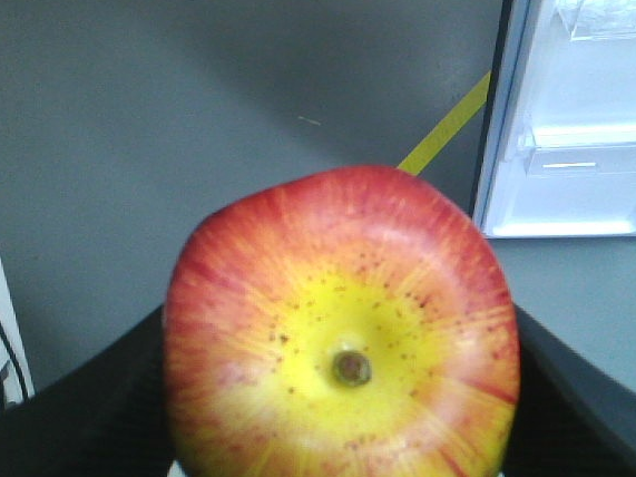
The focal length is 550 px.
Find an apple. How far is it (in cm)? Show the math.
Location: (341, 339)
Opposite edges: (164, 324), (515, 324)
Size in pixels = 515 − 164 = 351 px
Actual size ≈ 6.1 cm
Distance from the camera = focal length × actual size ÷ size in pixels = 550 × 6.1 ÷ 351 = 9.6 cm
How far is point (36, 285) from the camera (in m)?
1.319
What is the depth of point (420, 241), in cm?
10.0
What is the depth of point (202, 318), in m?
0.093
